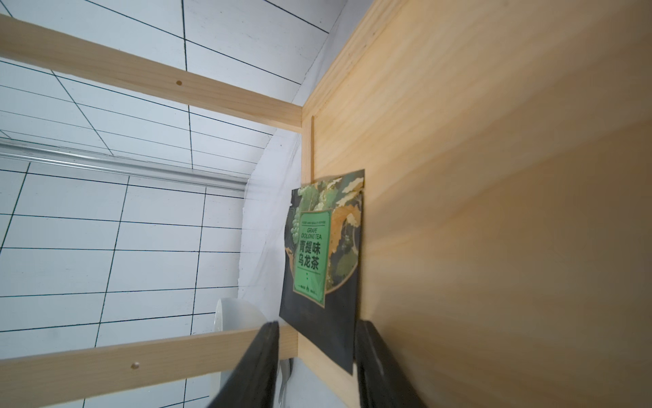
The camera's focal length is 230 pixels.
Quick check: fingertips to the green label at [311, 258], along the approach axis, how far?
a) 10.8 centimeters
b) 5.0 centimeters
b
